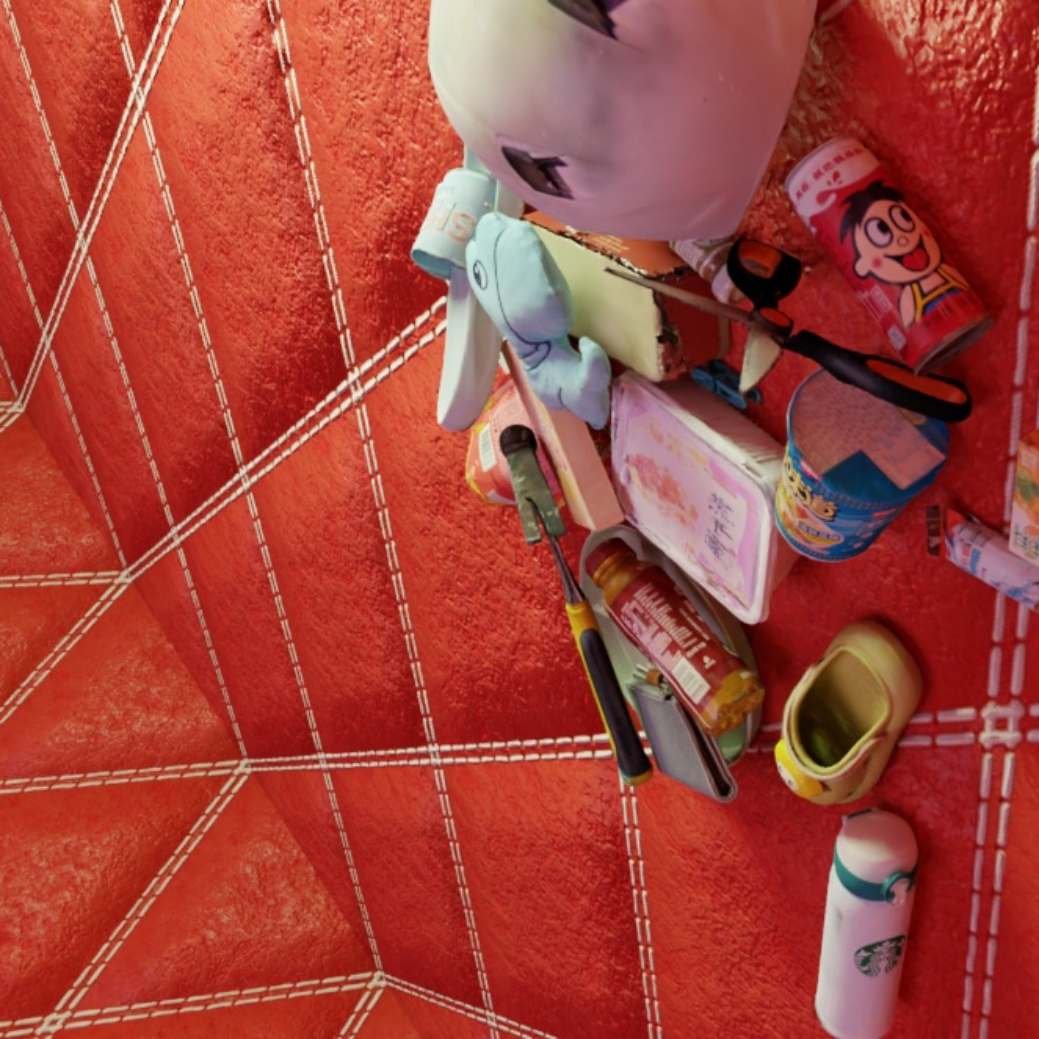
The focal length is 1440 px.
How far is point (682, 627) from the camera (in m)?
1.088
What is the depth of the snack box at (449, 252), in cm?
120.6
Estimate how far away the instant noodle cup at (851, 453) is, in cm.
88.5
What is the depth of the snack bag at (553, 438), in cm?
119.5
